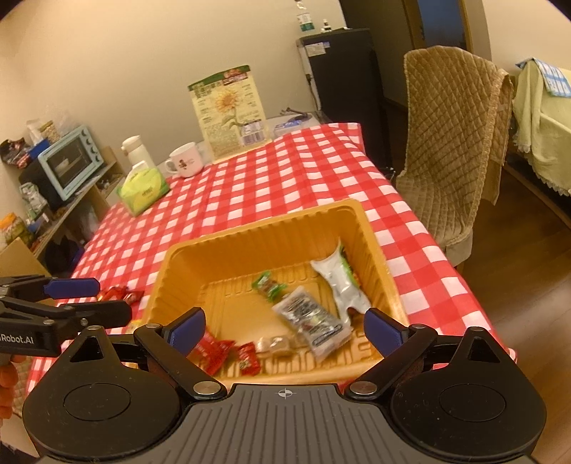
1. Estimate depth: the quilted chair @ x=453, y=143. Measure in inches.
Roughly 26.6 inches
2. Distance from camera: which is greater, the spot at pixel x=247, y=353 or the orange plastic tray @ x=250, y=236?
The orange plastic tray @ x=250, y=236
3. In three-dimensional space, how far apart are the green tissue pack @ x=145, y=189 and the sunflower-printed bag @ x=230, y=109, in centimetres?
Roughly 33.7 centimetres
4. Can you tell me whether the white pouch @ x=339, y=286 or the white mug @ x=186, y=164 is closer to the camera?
The white pouch
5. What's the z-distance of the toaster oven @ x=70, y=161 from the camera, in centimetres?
Roughly 108.3 centimetres
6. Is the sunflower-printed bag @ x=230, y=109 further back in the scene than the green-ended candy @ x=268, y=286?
Yes
